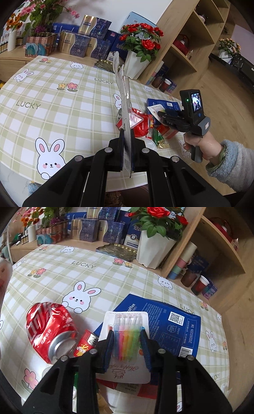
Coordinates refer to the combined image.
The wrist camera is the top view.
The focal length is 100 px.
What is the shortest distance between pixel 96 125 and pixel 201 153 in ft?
1.030

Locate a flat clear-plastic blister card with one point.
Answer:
[123,95]

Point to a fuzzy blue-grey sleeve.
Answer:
(230,164)

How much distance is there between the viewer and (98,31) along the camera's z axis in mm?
530

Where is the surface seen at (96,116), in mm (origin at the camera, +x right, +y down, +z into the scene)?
(-88, 32, 276)

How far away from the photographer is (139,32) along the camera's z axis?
0.440 meters

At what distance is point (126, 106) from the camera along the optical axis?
12.0 cm

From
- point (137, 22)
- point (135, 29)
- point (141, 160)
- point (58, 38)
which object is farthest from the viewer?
point (137, 22)

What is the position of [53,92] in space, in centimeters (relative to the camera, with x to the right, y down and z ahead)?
(-23.7, -4.1, 24.8)

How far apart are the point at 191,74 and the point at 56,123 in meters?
1.021

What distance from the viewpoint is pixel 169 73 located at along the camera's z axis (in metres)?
1.005

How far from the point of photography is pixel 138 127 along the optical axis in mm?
267

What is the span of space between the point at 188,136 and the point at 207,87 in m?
0.788

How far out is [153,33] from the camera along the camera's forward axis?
451 mm

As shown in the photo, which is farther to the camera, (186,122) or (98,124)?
(98,124)

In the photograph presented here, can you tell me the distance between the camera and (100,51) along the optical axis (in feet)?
2.155

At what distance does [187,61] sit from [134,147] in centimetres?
84.9

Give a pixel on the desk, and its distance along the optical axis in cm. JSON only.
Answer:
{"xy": [47, 95], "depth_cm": 23.0}

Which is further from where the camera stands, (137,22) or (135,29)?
(137,22)

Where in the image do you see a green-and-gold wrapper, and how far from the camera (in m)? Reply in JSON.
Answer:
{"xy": [159, 140], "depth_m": 0.291}

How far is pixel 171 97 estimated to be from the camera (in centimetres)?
76.9
